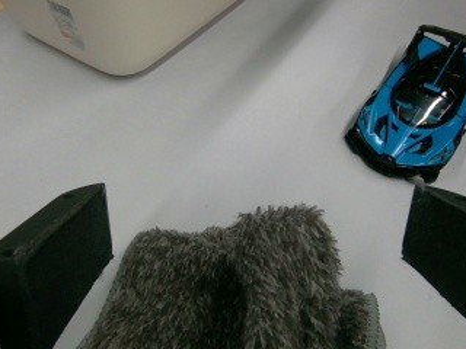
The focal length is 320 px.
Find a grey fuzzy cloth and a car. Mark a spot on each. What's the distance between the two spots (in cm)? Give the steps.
Grey fuzzy cloth: pixel (223, 287), depth ~ 13.1 cm
Car: pixel (407, 130), depth ~ 21.7 cm
Offset across the image ~ 14.7 cm
Depth offset = 21.7 - 13.1 = 8.6 cm
Straight-line distance = sqrt(offset across the image**2 + depth offset**2) = sqrt(14.7**2 + 8.6**2) = 17.0 cm
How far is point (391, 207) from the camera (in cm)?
20.8
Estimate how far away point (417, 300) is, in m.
0.174
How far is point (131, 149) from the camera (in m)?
0.236
